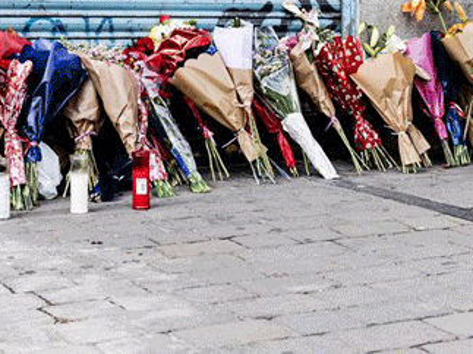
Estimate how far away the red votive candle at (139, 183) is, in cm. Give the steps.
Edge pixels: (141, 149), (141, 210)
True span ≈ 29.3 cm
Apparent span = 210 - 149 = 61 px
Focal length ≈ 1130 px
Distance from the camera = focal length × true span / apparent span = 1130 × 29.3 / 61 = 542.8 cm
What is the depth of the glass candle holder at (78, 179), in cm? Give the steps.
Edge pixels: (78, 151), (80, 214)
True span ≈ 29.6 cm
Apparent span = √((80 - 78)² + (214 - 151)²) = 63 px
Distance from the camera = focal length × true span / apparent span = 1130 × 29.6 / 63 = 530.9 cm
